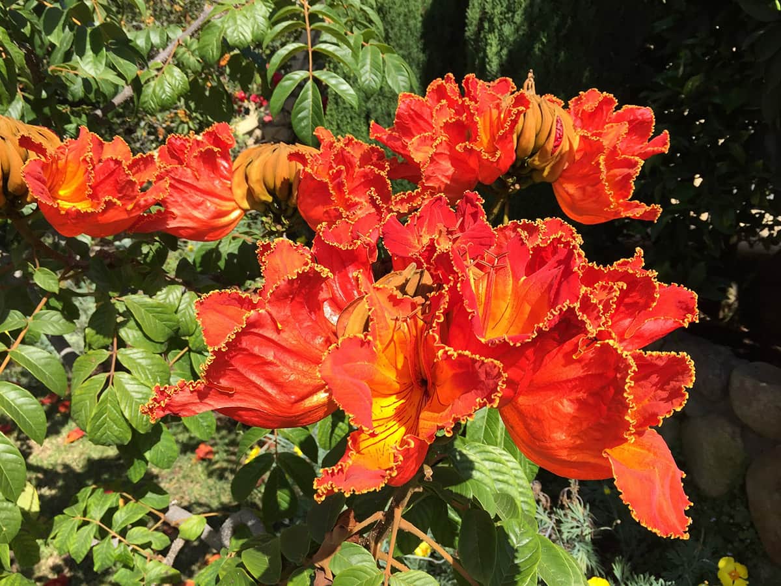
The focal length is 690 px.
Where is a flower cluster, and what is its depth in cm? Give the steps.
Location: (450, 314)
Endpoints: (208, 294), (692, 368)
Size in the image = sqrt((692 - 208)^2 + (368 - 294)^2) = 490 px
True size ≈ 28.1 cm
Depth = focal length * true size / size in the image = 690 * 28.1 / 490 = 39.6 cm
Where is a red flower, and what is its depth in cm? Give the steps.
Location: (273, 337)
Endpoints: (159, 417), (355, 243)
Size in the image = sqrt((355 - 159)^2 + (417 - 243)^2) = 262 px
True size ≈ 15.0 cm
Depth = focal length * true size / size in the image = 690 * 15.0 / 262 = 39.5 cm
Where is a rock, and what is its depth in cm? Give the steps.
Location: (713, 452)
Endpoints: (705, 415), (722, 495)
Size in the image = sqrt((722 - 705)^2 + (495 - 415)^2) = 82 px
True size ≈ 16.5 cm
Depth = focal length * true size / size in the image = 690 * 16.5 / 82 = 138.8 cm
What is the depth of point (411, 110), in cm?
63.7
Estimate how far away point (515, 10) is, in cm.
167.0
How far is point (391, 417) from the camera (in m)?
0.411
